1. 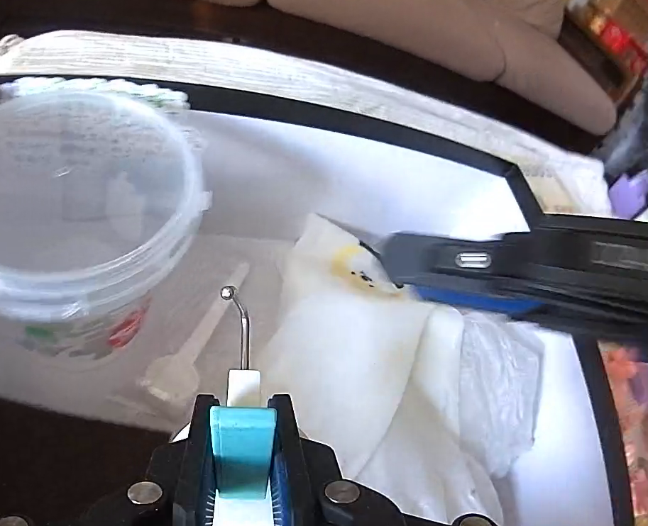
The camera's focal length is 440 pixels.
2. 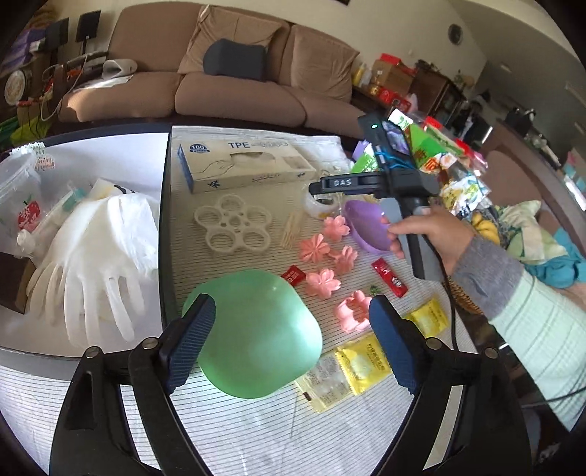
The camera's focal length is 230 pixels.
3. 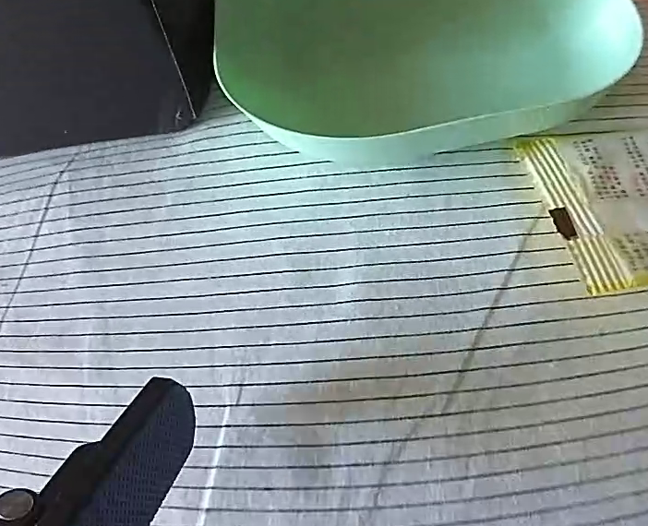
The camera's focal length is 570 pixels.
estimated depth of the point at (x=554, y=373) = 12.1 cm
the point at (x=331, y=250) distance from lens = 14.8 cm
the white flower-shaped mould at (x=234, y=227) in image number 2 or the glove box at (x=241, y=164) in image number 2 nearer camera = The white flower-shaped mould
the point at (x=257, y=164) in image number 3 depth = 16.7 cm
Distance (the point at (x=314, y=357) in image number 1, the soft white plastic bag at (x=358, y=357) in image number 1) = 2.3 cm
